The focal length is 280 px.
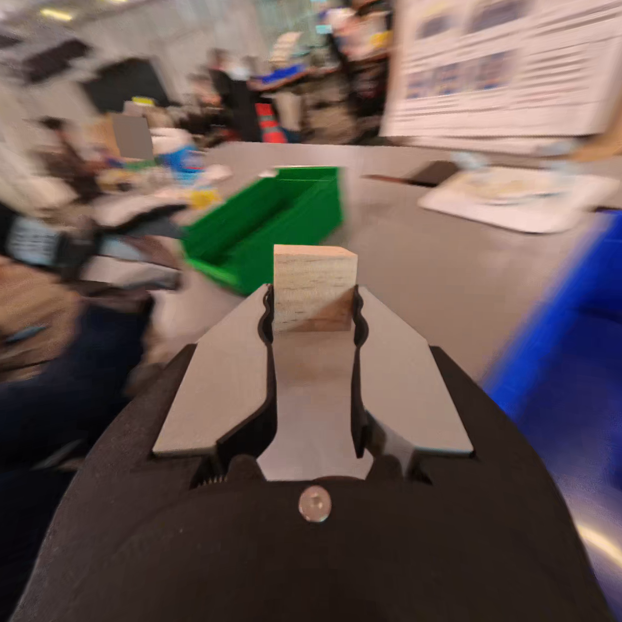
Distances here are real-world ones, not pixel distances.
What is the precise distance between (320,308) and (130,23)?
7.42m

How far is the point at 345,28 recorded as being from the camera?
9.086ft

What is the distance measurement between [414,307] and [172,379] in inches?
13.20

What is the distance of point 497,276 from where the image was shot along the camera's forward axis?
1.170 feet

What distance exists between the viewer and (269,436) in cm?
7.7

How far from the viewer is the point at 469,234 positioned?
1.413 ft

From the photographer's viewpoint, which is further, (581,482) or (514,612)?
(581,482)

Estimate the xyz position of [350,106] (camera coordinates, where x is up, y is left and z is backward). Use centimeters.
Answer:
(204.1, -39.1, -278.6)

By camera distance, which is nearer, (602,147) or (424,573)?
(424,573)

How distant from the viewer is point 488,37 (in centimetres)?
32.1

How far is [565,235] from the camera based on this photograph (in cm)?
36.9

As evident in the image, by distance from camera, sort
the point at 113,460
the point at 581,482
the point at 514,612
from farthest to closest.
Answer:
the point at 581,482 → the point at 113,460 → the point at 514,612

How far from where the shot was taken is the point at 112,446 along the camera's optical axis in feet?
0.21

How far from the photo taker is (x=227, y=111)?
13.096 ft

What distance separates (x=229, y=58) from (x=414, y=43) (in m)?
5.37

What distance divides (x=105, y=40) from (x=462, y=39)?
23.080ft

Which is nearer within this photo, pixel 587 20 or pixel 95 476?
pixel 95 476

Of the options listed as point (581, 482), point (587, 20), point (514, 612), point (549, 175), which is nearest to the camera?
point (514, 612)

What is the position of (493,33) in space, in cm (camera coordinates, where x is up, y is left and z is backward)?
(31.6, -20.8, -31.6)

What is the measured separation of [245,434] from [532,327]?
0.21m

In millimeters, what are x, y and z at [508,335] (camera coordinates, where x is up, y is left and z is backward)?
(-26, -214, -297)

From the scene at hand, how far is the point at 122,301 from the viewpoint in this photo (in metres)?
0.35

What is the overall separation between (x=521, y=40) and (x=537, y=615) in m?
0.46
